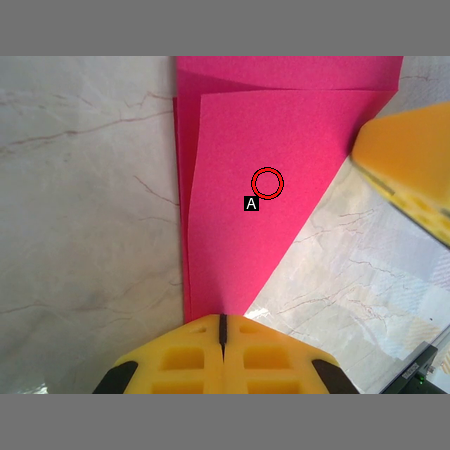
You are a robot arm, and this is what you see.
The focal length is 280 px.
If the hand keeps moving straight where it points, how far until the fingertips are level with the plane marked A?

13 mm

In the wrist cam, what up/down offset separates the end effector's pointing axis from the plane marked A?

47 mm up

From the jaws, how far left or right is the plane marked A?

13 mm to the right

